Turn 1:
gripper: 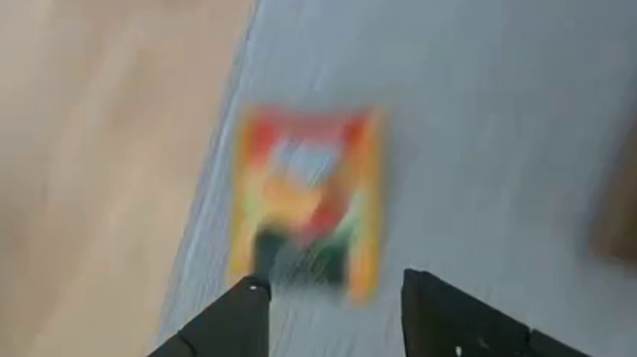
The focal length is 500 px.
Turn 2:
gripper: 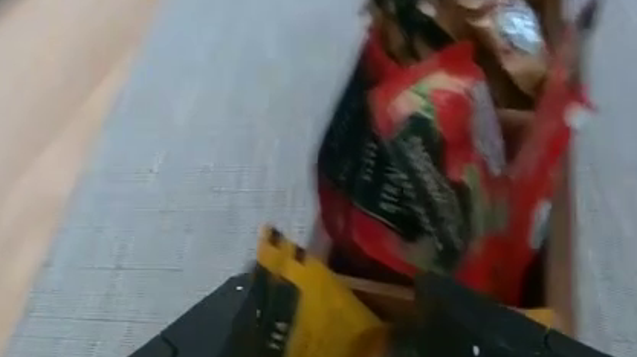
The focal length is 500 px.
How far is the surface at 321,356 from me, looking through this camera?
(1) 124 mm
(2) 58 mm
1
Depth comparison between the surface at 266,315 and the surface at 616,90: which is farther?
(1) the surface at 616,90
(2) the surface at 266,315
1
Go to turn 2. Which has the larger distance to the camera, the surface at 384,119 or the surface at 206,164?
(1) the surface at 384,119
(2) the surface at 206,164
2
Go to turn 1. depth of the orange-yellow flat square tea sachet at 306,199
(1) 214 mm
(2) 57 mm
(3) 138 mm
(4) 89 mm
1
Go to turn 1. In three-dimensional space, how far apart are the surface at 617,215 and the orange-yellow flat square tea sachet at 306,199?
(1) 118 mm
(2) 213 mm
1
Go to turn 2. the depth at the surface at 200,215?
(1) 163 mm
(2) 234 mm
2
